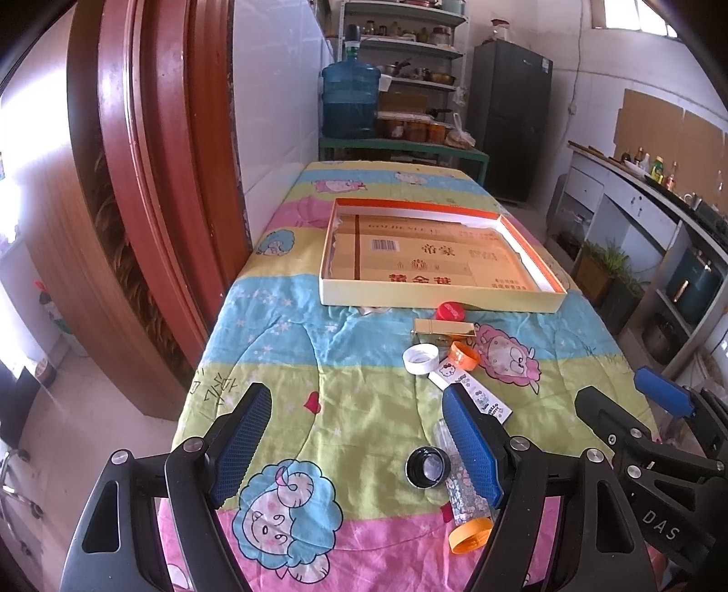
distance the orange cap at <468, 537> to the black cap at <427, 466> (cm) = 6.0
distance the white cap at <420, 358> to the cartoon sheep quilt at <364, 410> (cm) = 6.5
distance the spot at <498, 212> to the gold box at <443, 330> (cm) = 44.3
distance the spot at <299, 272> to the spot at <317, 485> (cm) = 24.1
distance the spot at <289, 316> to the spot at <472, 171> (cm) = 241.4
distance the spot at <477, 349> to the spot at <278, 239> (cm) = 30.6
